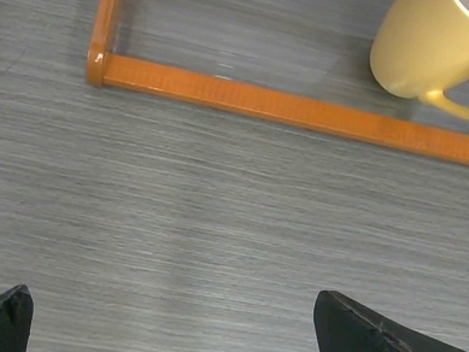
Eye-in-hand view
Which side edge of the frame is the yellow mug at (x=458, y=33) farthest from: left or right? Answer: Left.
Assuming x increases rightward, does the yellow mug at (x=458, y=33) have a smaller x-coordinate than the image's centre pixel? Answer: No.
